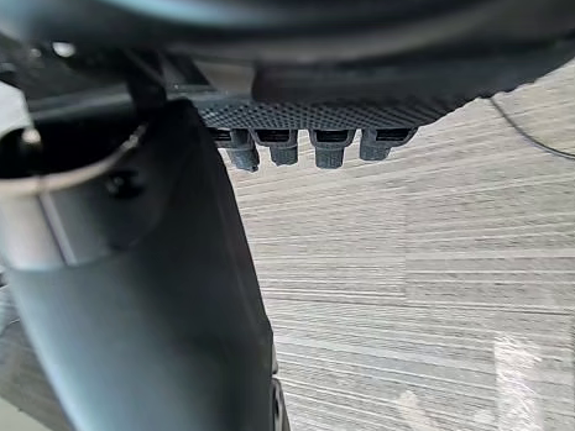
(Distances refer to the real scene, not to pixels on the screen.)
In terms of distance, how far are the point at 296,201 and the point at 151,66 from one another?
2.653 feet

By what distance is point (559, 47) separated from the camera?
2.28 inches

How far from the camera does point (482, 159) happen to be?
62.1cm

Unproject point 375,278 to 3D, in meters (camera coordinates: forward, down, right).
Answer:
(0.699, 0.121, 0.166)

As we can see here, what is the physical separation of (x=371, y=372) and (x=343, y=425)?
11.9 cm

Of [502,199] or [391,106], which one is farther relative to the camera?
[502,199]

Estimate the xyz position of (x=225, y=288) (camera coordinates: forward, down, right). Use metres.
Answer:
(0.061, 0.012, -0.010)

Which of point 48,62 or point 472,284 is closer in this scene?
point 48,62

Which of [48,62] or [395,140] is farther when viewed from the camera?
[395,140]

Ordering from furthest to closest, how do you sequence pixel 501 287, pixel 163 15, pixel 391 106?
1. pixel 501 287
2. pixel 391 106
3. pixel 163 15

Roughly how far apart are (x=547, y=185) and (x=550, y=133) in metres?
0.08

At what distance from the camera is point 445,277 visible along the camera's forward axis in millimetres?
620

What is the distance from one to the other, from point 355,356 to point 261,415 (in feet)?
2.24

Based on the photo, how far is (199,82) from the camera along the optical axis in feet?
0.21

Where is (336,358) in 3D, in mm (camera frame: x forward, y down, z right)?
(718, 282, 96)

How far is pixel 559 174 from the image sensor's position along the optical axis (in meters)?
0.55

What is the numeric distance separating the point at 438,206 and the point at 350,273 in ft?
0.69

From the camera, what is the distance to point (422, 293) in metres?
0.64

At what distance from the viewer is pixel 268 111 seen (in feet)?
0.27

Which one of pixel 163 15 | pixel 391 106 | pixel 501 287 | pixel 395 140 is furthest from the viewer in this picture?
pixel 501 287

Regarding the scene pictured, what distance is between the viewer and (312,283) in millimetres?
790

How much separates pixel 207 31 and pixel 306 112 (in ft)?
0.11

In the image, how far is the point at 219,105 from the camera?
0.08 m
